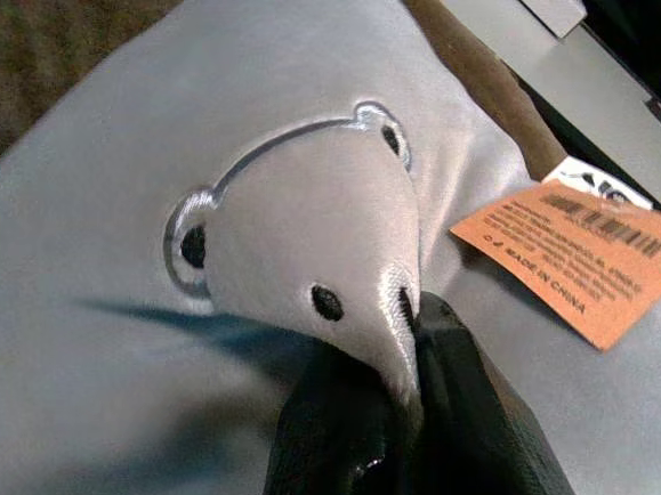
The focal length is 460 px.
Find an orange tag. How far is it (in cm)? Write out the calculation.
Location: (577, 261)
Endpoints: (522, 190), (659, 299)
Span in pixels = √((659 − 522)² + (299 − 190)²) = 175 px
True span ≈ 4.6 cm
Distance from the camera = focal length × true span / span in pixels = 460 × 4.6 / 175 = 12.1 cm
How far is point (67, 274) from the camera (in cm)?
8.9
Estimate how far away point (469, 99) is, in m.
0.15
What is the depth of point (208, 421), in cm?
8.8
